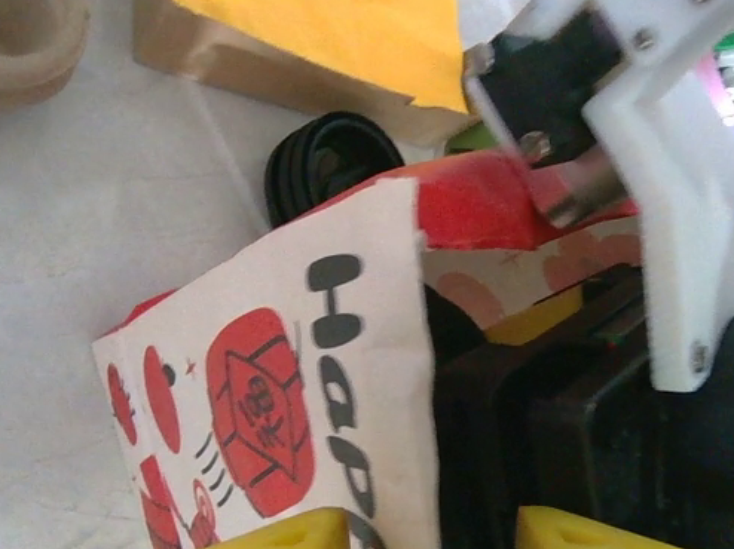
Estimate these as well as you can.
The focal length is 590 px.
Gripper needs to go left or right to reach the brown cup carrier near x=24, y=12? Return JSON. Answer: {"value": "left"}
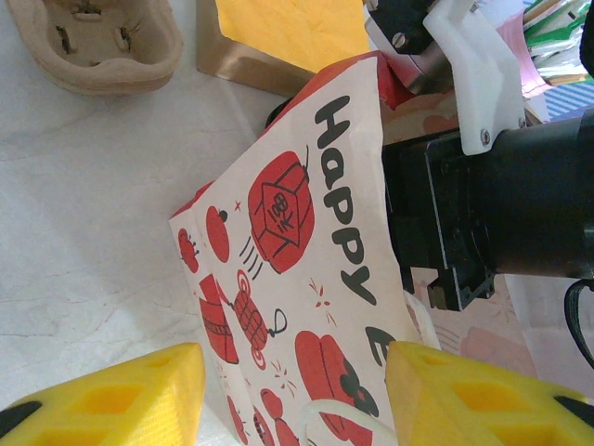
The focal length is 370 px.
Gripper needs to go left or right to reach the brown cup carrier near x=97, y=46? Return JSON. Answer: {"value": "left"}
